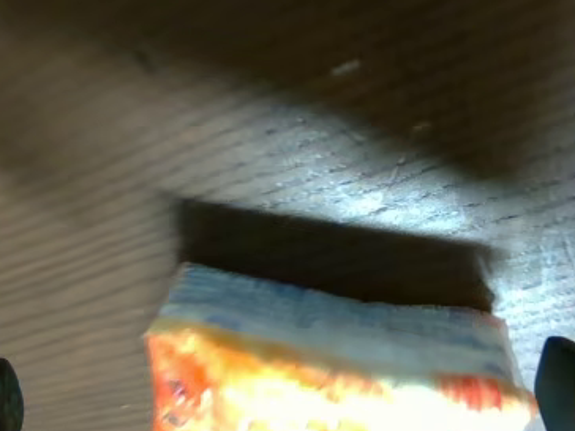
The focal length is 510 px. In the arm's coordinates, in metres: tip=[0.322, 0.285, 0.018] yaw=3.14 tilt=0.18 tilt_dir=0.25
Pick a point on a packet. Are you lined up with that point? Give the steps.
Packet: pixel (327, 392)
Spot straight below the gripper: (264, 394)
Error right in the image ~ 0.012 m
Error up in the image ~ 0.003 m
Image right, in the arm's axes = (cos(yaw), sin(yaw)) = (cos(3.14), sin(3.14)) = (-1.000, 0.002)
Image up, in the arm's axes = (-sin(yaw), cos(yaw)) = (-0.002, -1.000)
Move = error right * image right + error up * image up = 0.012 * (-1.000, 0.002) + 0.003 * (-0.002, -1.000) = (-0.012, -0.003) m
Target = tip + move = (0.322, 0.285) + (-0.012, -0.003) = (0.310, 0.282) m
Distance to move = sqrt((-0.012)**2 + (-0.003)**2) = 0.012 m
Lined up (within 0.02 m)? 0.012 < 0.02, so yes
